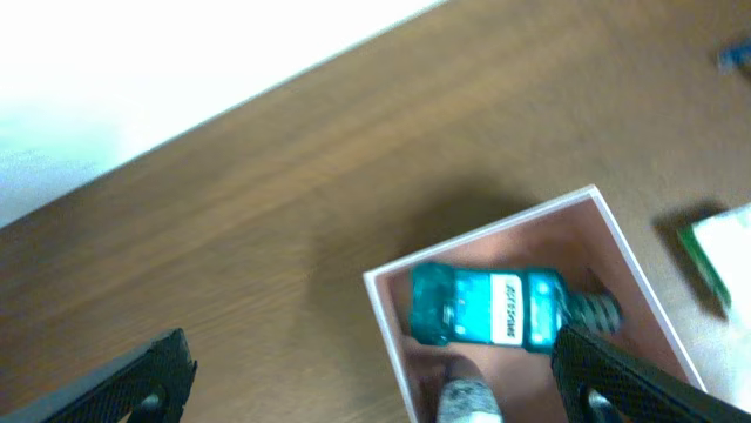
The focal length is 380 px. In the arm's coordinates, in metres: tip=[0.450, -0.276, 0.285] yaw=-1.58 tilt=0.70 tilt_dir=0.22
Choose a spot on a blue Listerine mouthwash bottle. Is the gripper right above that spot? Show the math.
Blue Listerine mouthwash bottle: pixel (499, 307)
Spot straight below the gripper: (429, 311)
Offset right in the image ≈ 0.061 m
Offset up in the image ≈ 0.005 m
Image right, in the arm's axes = (cos(yaw), sin(yaw)) = (cos(-1.58), sin(-1.58)) = (-0.009, -1.000)
Image up, in the arm's axes = (-sin(yaw), cos(yaw)) = (1.000, -0.009)
Move = offset right × image right + offset up × image up = 0.061 × (-0.009, -1.000) + 0.005 × (1.000, -0.009) = (0.004, -0.061) m
Target = tip + move = (0.450, -0.276) + (0.004, -0.061) = (0.454, -0.337) m
Length of the move = √(0.004² + (-0.061)²) = 0.061 m
Lined up (within 0.02 m)? 0.061 ≥ 0.02, so no
